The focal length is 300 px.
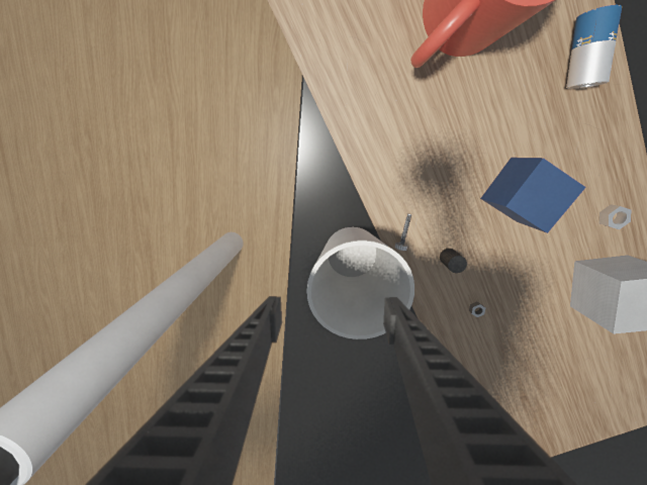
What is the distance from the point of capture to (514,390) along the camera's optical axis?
34.3 centimetres

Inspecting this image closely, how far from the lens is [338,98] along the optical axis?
0.858ft

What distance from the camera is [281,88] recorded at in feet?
3.59

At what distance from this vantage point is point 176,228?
4.095 ft

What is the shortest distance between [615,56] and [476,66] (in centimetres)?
11.2

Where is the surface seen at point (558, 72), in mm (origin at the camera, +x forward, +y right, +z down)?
(253, 195, -142)

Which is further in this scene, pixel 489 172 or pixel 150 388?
pixel 150 388

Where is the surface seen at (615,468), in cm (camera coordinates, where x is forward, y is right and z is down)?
(37.4, 35.8, 27.8)

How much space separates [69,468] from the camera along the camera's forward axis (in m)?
1.64

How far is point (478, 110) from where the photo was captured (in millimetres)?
262

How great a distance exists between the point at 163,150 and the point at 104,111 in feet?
0.79

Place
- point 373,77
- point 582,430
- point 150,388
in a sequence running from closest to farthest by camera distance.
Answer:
1. point 373,77
2. point 582,430
3. point 150,388

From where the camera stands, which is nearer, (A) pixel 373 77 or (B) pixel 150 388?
(A) pixel 373 77

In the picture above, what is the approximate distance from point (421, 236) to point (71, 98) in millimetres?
1410

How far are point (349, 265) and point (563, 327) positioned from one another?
23.7 centimetres

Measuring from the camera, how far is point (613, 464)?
372 millimetres

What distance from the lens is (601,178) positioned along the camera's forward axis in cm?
27.6

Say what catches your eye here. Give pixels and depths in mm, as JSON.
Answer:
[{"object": "battery", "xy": [593, 46], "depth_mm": 227}, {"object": "block", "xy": [533, 192], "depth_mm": 238}, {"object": "cube", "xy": [612, 292], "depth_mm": 261}, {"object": "cap", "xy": [453, 260], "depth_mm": 276}, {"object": "bolt", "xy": [403, 235], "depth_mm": 287}, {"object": "nut", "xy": [477, 312], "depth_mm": 313}]
